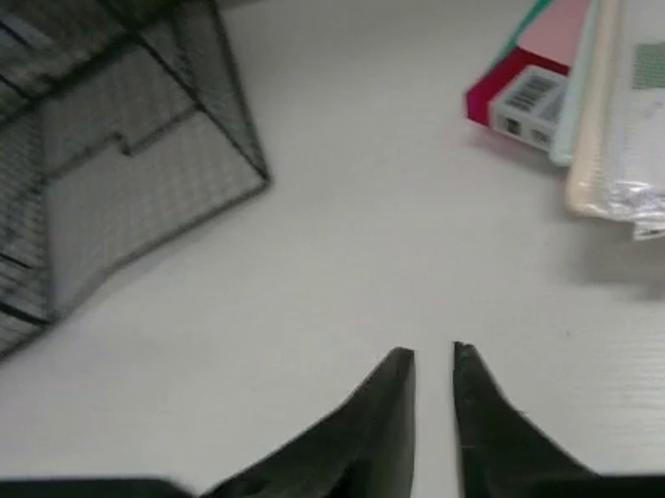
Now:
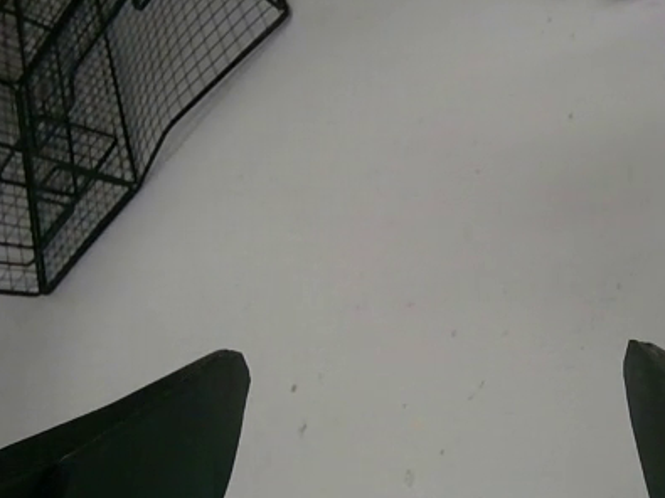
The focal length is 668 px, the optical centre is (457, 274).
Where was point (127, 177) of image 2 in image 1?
[38, 314]
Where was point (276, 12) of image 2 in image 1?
[258, 180]
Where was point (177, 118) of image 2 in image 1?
[119, 262]
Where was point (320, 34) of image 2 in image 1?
[305, 210]
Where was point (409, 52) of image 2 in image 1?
[403, 246]
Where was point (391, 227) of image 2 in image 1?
hidden
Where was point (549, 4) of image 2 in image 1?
[550, 230]
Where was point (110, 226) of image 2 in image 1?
[3, 364]
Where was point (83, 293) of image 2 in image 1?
out of view
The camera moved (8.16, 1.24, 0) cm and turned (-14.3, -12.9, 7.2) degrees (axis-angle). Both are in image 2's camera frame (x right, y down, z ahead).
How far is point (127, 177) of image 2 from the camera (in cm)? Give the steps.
Match in image 1: (38, 314)
Lens distortion: small
With the camera's turn undone = (38, 314) rotated by (14.3, 12.9, -7.2) degrees = (220, 189)
Disparity in x = 220 - 127 = 93 px
Pixels from centre = 220 - 457 = -237 px
Depth = (focal length * move right - pixels from centre * move ahead) / disparity = (668 * 8.16 - (-237) * 0) / 93 = (5450.88 - 0) / 93 = 5450.88 / 93 = 58.6 cm
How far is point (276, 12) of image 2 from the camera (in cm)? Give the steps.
Match in image 1: (258, 180)
Lens distortion: small
With the camera's turn undone = (258, 180) rotated by (14.3, 12.9, -7.2) degrees = (386, 26)
Disparity in x = 386 - 276 = 110 px
Pixels from centre = 386 - 457 = -71 px
Depth = (focal length * move right - pixels from centre * move ahead) / disparity = (668 * 8.16 - (-71) * 0) / 110 = (5450.88 - 0) / 110 = 5450.88 / 110 = 49.6 cm
